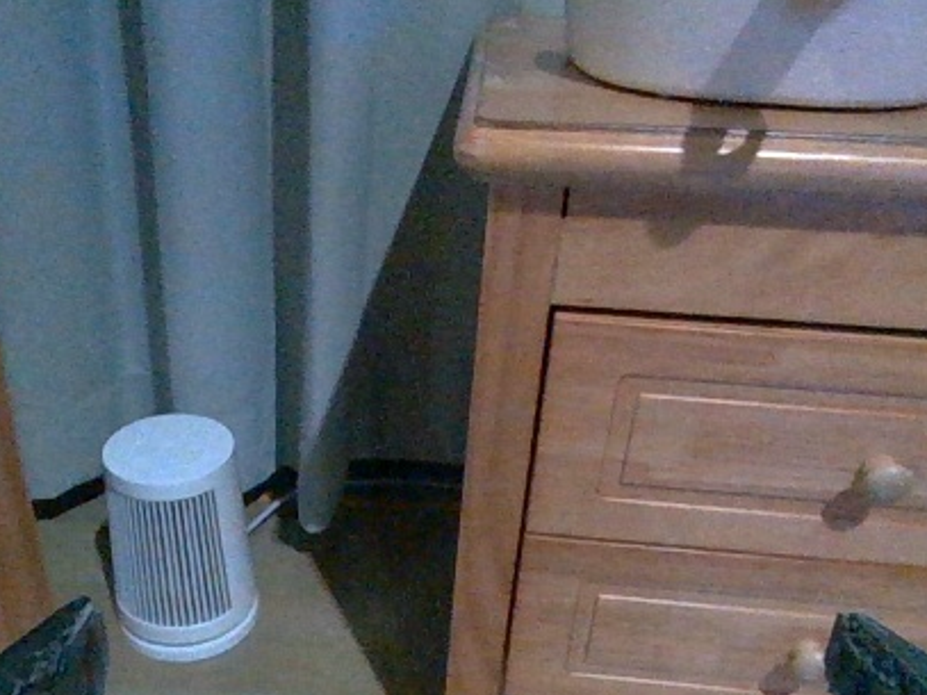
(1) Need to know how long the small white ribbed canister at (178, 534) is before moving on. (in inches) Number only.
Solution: 8.8
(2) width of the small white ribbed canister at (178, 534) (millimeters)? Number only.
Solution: 120
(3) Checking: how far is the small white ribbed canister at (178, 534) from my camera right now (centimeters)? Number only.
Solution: 78.0
